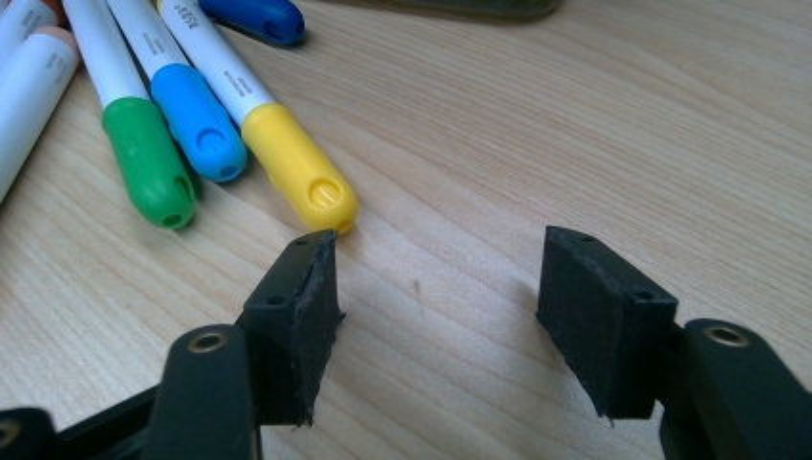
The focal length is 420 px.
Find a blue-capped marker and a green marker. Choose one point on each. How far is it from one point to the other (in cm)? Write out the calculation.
Blue-capped marker: pixel (202, 129), depth ≈ 12.3 cm
Green marker: pixel (150, 165), depth ≈ 11.6 cm
Offset across the image ≈ 1.6 cm
Depth offset = 12.3 − 11.6 = 0.7 cm
Distance = √(offset across the image² + depth offset²) = √(1.6² + 0.7²) = 1.7 cm
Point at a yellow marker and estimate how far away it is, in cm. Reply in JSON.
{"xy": [315, 186], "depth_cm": 11.3}
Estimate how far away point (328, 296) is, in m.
0.086
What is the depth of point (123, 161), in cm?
11.9
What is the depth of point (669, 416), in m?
0.062
